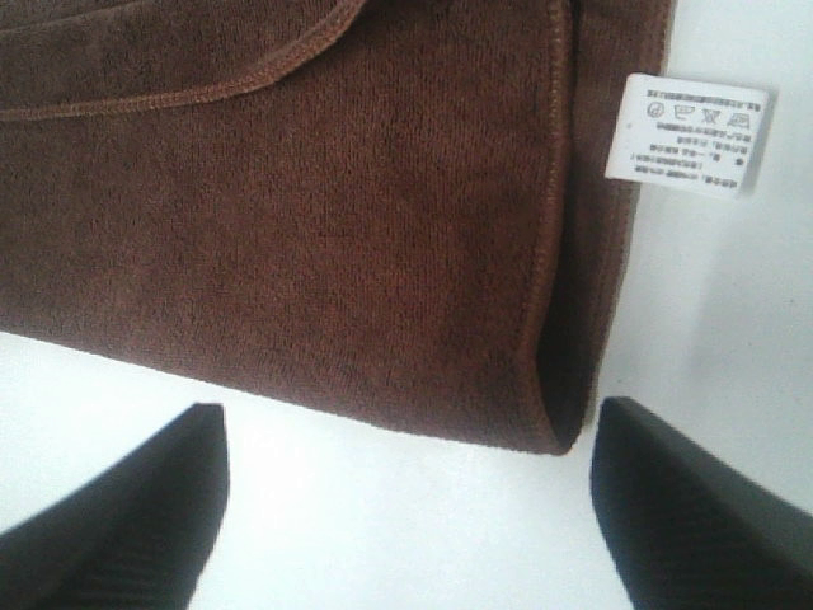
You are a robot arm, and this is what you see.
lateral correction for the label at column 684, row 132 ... Right
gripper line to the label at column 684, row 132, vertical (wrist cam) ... 2.2 in up
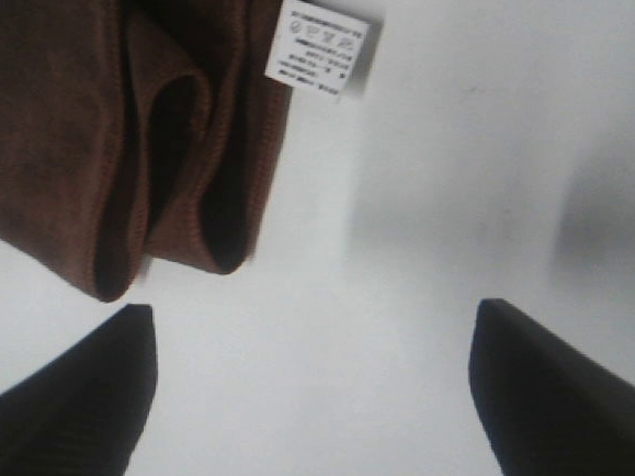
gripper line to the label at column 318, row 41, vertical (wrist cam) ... 2.2 in up
